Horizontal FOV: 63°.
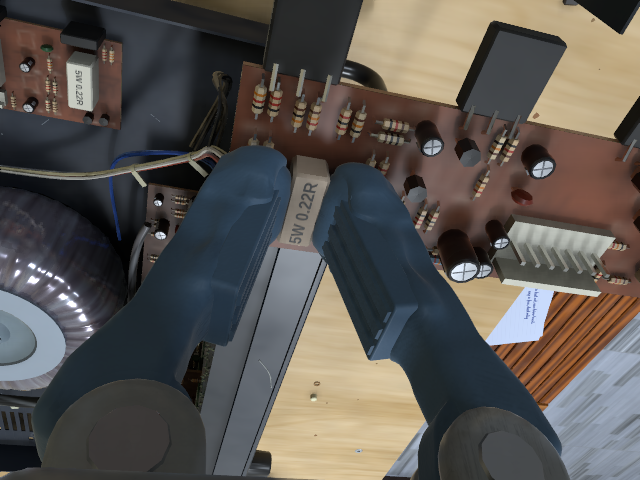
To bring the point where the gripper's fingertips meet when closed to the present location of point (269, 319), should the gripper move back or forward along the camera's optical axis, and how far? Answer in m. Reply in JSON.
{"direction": "forward", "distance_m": 0.057}

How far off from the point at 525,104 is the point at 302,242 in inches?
2.23

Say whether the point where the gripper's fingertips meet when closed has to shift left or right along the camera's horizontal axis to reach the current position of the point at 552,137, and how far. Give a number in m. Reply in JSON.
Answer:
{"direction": "right", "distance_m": 0.057}

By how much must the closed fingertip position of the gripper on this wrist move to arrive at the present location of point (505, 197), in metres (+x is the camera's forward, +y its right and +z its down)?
(0.006, 0.050, 0.000)

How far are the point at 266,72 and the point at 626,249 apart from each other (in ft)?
0.355

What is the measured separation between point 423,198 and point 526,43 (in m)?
0.037

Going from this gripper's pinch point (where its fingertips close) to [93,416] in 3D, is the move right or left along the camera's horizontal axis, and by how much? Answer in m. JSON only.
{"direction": "left", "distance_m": 0.023}

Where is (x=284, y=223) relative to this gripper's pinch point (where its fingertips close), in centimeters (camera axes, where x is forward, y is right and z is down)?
(-0.5, -0.3, 0.7)

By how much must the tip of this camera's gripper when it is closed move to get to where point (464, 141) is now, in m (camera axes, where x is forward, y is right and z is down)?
(-0.010, 0.035, -0.010)

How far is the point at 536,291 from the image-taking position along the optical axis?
3.428ft

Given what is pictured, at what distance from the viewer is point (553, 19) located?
0.880 feet

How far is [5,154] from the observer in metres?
0.283

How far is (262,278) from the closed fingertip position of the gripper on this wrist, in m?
0.055

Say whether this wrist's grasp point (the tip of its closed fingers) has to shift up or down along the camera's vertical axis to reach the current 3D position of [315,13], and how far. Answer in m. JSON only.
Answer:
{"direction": "up", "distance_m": 0.031}

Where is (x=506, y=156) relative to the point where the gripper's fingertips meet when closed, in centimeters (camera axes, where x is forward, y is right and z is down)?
(-0.5, 4.6, -0.8)

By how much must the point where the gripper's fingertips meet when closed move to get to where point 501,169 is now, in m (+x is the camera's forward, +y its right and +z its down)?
(0.000, 0.047, -0.006)

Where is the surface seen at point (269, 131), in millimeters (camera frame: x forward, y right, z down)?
(112, -11, -23)

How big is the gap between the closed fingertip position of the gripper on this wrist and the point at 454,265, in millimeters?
41

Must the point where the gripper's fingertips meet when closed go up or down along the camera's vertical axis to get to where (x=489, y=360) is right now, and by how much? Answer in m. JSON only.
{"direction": "down", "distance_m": 0.031}

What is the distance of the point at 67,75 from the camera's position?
239 millimetres
